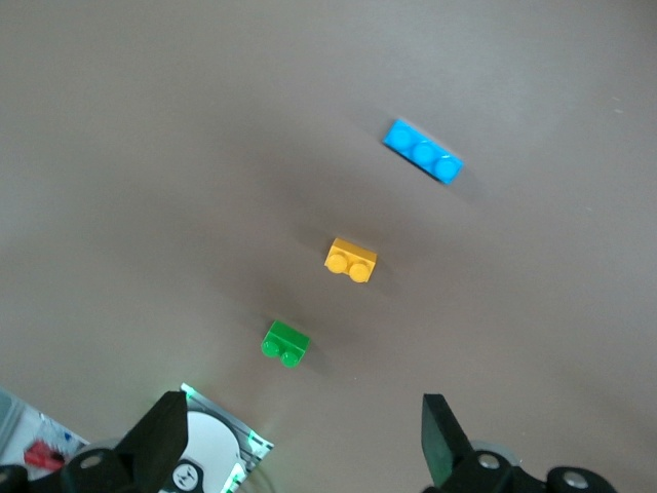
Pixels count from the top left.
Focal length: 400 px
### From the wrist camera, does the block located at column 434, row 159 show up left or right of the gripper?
Right.

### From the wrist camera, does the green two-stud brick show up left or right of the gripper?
Left.

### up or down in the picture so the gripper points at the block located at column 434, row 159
Up.

